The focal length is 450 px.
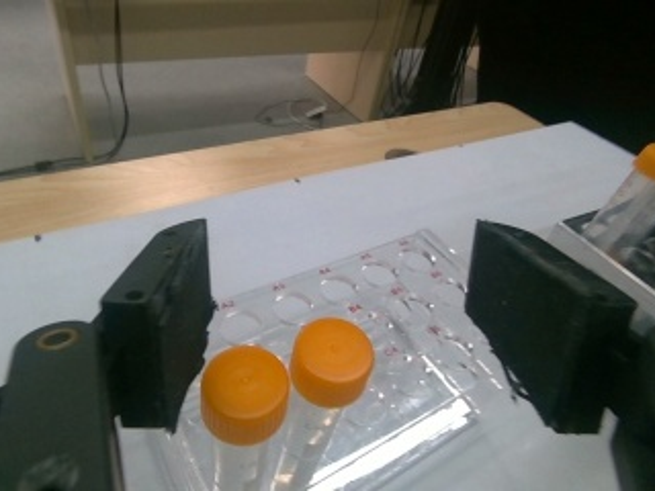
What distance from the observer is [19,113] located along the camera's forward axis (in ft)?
5.307

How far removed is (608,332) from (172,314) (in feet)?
0.238

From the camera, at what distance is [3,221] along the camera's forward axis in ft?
1.011

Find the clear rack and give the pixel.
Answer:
[383, 293]

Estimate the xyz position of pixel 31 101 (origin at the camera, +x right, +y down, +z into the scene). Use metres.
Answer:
(-1.195, -0.584, 1.699)

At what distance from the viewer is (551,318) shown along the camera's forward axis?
0.271 ft

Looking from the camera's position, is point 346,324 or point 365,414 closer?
point 346,324

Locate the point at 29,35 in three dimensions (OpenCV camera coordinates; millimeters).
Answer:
(-1542, -1088, 2173)

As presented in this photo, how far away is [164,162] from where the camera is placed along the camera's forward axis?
1.307 feet

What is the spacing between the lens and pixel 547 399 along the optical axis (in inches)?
3.28

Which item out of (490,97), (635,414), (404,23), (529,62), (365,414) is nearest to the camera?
(635,414)

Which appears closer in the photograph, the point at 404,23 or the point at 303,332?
the point at 303,332

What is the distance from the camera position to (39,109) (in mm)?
1666

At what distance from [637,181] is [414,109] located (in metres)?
1.395

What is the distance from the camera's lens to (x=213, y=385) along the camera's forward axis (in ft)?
0.323

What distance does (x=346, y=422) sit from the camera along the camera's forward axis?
154 mm

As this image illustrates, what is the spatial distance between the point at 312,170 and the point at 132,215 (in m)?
0.182

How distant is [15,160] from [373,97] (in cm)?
135.4
